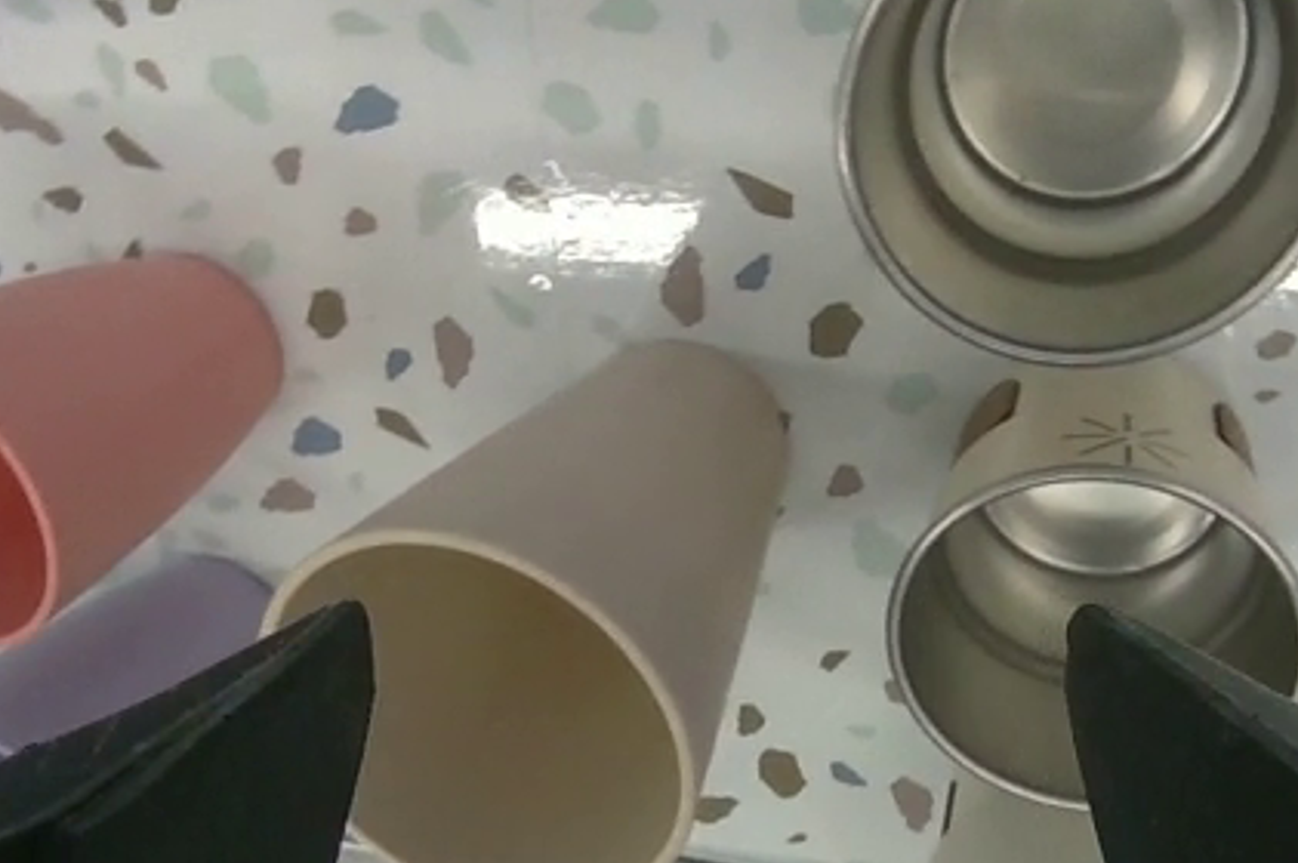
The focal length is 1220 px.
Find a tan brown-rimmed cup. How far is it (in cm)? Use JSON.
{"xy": [1111, 534], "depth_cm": 30.7}
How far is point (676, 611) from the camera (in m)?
0.216
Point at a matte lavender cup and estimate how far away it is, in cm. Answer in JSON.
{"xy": [171, 624], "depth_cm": 36.5}
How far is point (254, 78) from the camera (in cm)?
31.6
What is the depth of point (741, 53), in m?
0.279
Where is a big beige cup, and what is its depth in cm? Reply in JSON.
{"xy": [630, 516], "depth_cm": 22.4}
